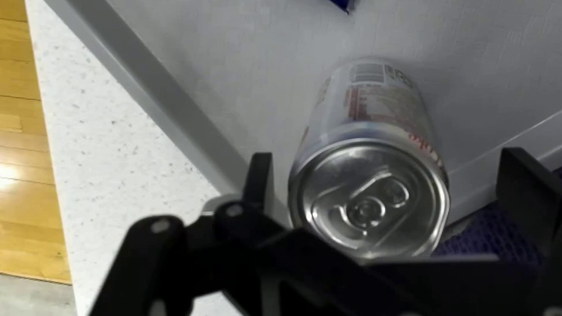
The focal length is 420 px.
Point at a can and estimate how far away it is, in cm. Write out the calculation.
Location: (368, 180)
Edge pixels: (292, 167), (437, 153)
Size in the image = √((437 − 292)² + (167 − 153)²) = 146 px
Real size ≈ 5.2 cm
Depth = focal length × real size ÷ size in the image = 420 × 5.2 ÷ 146 = 15.0 cm
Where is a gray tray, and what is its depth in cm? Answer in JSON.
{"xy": [513, 8], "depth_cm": 20.9}
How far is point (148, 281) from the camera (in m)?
0.09
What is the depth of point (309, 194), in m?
0.15
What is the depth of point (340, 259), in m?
0.09
